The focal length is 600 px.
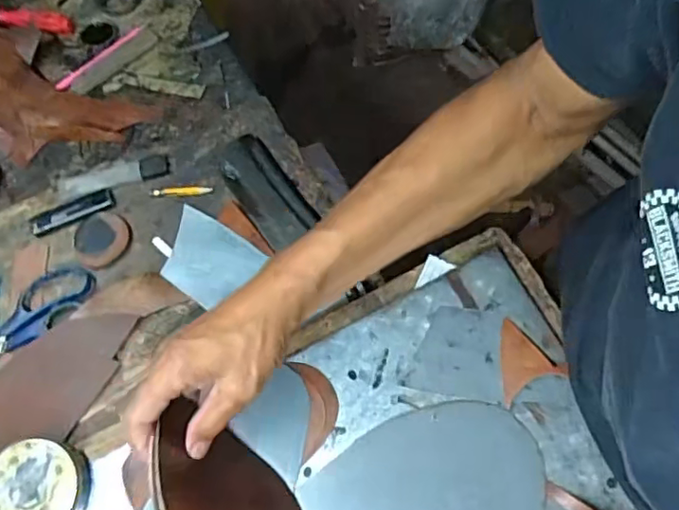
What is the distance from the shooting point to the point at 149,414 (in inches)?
14.63

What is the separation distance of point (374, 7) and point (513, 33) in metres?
0.403

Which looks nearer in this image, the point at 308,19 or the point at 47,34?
the point at 47,34

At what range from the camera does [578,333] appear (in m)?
0.459

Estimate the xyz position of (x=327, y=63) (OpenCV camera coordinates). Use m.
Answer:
(-0.037, -0.573, 1.786)

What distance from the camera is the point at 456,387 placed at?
1.596 ft

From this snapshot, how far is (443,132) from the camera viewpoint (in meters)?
0.399

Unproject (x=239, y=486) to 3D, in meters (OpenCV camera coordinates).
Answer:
(-0.073, 0.168, 0.432)

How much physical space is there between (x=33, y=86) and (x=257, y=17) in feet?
4.968

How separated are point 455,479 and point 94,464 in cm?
28.8

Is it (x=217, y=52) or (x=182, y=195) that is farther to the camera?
(x=217, y=52)

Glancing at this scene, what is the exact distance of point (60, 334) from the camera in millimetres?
539

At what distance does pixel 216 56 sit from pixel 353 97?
1200 mm

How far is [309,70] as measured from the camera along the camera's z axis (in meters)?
1.829

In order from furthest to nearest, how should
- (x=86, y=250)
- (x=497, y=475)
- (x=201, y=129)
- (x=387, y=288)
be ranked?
(x=201, y=129), (x=86, y=250), (x=387, y=288), (x=497, y=475)

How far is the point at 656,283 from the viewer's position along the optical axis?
0.962ft

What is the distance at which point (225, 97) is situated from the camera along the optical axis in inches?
26.36

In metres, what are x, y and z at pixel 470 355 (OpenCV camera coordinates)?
(0.108, 0.082, 0.493)

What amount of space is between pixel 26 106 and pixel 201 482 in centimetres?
47.4

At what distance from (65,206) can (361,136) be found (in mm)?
1460

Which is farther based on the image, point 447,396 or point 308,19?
point 308,19

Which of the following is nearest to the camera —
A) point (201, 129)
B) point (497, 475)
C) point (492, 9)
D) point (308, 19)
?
point (497, 475)

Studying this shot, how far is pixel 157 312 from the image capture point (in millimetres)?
555
